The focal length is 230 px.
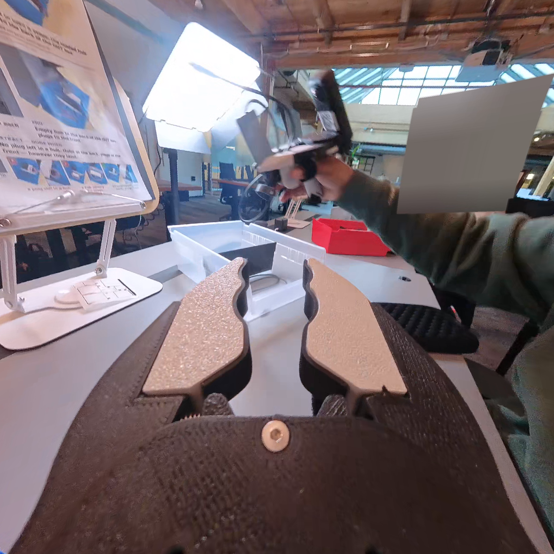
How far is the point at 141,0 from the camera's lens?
380.5cm

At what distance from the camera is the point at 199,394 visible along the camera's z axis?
0.063 meters

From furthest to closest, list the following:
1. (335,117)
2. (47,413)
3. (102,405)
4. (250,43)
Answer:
(250,43) → (335,117) → (47,413) → (102,405)

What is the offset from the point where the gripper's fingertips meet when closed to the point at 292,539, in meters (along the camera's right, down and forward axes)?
(0.003, 0.051, -0.107)

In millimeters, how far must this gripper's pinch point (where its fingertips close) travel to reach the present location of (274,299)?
268

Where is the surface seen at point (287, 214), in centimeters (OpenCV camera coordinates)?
(6.1, -36.0, 134.1)

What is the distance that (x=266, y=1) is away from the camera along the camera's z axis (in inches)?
146.44

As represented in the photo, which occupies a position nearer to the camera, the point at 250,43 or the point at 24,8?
the point at 24,8

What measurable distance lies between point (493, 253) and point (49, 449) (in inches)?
22.82

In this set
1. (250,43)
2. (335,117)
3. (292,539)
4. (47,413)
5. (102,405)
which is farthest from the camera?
(250,43)

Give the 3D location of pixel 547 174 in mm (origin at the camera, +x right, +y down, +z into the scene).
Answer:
(4713, -1790, 4045)

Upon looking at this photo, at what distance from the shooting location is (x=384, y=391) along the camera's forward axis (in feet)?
0.206

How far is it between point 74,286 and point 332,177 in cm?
49.6

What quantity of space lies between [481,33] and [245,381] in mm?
5902

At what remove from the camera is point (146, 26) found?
3.999 m

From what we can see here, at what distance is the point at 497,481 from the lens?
0.047 m

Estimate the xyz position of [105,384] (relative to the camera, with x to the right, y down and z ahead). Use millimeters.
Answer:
(-47, 29, 63)

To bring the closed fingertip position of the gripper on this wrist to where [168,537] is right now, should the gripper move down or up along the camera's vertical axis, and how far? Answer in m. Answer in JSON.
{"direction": "down", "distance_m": 0.051}

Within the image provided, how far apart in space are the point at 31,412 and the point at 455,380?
1.651 feet

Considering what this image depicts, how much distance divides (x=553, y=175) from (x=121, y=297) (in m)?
6.401

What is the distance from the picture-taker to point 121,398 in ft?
0.197

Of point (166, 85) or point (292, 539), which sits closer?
point (292, 539)

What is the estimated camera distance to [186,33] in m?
0.462

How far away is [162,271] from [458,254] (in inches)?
23.16

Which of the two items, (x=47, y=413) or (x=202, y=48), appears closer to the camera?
(x=47, y=413)

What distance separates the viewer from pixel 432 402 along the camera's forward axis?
60mm

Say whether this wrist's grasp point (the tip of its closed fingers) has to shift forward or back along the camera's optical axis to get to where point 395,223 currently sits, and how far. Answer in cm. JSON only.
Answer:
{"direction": "forward", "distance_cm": 27.1}
